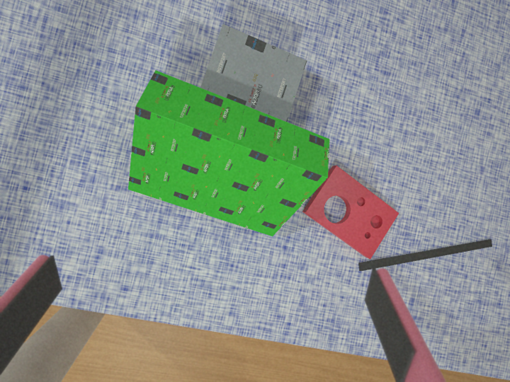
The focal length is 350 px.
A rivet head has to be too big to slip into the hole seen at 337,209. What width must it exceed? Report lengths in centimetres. 4 centimetres
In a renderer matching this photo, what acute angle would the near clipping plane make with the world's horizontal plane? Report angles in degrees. 11°
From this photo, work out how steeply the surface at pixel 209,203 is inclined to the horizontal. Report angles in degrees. 58°
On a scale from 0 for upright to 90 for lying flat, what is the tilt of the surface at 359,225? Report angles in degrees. 90°
